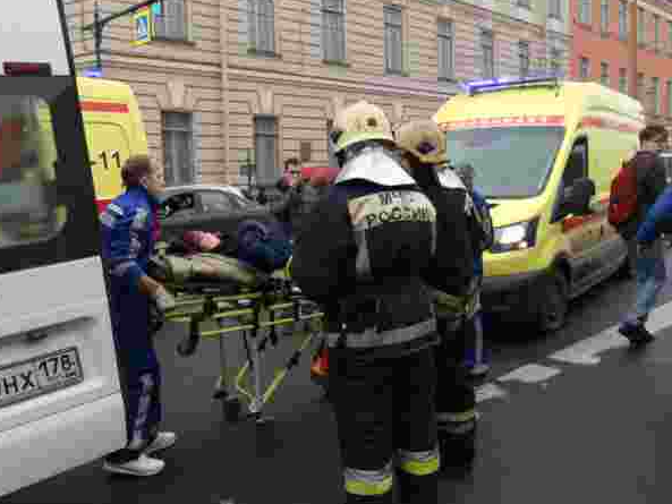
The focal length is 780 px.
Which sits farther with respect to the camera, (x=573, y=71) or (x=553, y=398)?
(x=573, y=71)

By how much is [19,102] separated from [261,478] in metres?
2.36

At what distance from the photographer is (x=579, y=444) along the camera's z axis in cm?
471

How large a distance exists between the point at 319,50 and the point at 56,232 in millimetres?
22116

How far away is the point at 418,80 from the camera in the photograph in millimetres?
28599

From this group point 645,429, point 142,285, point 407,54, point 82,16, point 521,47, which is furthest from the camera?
point 521,47

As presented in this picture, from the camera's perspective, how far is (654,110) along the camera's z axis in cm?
4939

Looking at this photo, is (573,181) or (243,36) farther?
(243,36)

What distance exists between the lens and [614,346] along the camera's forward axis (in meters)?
7.09

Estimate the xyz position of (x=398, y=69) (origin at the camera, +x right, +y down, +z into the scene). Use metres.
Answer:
(2.16, -6.42, 27.88)

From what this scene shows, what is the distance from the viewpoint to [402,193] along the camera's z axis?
3.37m

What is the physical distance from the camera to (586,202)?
7434 mm

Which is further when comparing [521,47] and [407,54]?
[521,47]

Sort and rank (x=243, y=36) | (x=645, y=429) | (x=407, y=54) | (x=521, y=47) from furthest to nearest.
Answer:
(x=521, y=47) → (x=407, y=54) → (x=243, y=36) → (x=645, y=429)

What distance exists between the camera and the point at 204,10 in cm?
2064

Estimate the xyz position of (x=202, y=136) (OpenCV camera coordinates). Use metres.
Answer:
(-3.61, -3.11, 20.90)

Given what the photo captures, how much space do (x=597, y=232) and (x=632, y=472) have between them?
15.9ft

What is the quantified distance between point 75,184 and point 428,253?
152 cm

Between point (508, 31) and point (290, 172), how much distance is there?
25.4 m

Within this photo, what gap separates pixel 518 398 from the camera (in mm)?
5638

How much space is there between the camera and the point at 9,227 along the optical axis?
9.59 ft

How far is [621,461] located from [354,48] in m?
22.6

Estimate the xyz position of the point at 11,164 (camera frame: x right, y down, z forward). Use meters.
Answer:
(-1.27, -0.34, 2.98)
